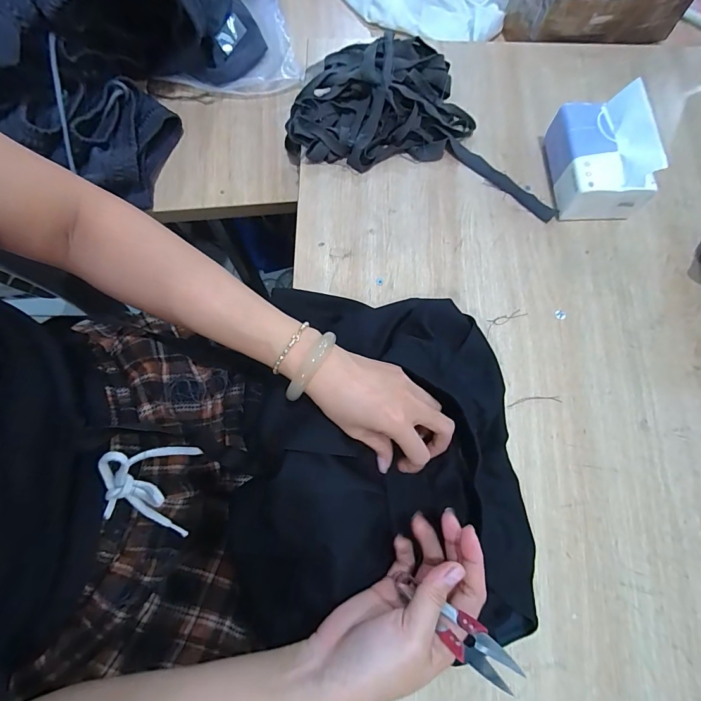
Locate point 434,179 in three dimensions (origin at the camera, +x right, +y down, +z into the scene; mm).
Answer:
(105, -214, 471)

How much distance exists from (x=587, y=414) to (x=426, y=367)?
0.603 ft

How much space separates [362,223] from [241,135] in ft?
0.807

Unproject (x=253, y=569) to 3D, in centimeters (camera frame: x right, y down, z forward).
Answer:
(-9.4, 21.2, 36.6)

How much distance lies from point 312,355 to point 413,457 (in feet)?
0.401

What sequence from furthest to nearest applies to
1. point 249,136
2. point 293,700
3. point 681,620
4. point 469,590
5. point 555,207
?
point 249,136, point 555,207, point 681,620, point 469,590, point 293,700

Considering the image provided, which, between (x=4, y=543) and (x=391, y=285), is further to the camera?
(x=391, y=285)

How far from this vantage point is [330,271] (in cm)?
43.5

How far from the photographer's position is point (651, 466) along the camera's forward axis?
37.9cm

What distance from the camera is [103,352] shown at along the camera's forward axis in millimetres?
373

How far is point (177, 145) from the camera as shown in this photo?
1.722 feet

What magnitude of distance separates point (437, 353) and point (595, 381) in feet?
0.598

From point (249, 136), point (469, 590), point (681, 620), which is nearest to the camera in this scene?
point (469, 590)

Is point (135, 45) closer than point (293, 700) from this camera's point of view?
No

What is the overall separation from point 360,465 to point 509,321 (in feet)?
0.747

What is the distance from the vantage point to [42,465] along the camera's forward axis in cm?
27.5

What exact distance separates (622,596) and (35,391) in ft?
1.711

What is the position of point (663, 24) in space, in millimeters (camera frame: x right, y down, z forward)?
(461, -479, 555)

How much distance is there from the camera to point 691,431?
0.391 meters

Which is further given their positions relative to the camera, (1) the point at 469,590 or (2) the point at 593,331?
(2) the point at 593,331

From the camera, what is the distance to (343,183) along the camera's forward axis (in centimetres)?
46.4

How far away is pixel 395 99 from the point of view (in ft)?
1.448

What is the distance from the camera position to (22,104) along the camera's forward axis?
406mm
